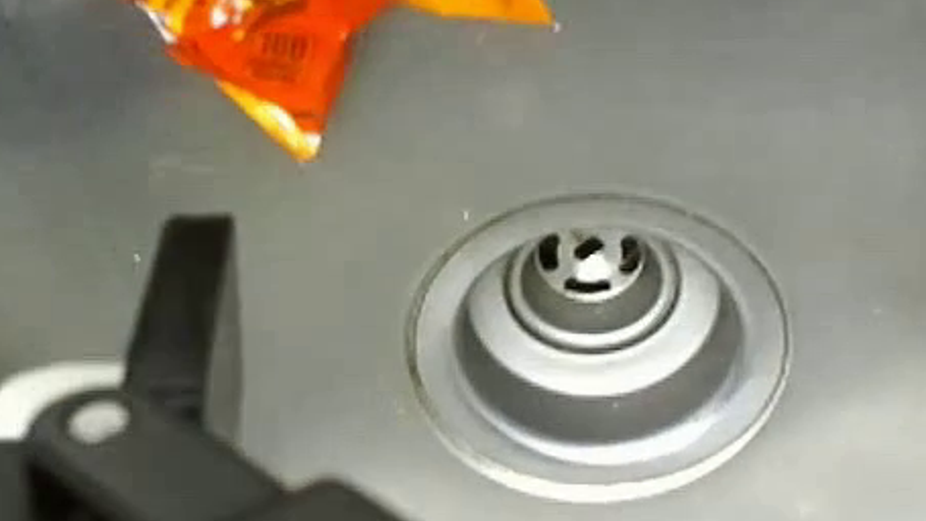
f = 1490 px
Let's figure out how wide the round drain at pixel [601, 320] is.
11.4 centimeters.
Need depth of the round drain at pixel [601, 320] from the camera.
48.9 centimeters.
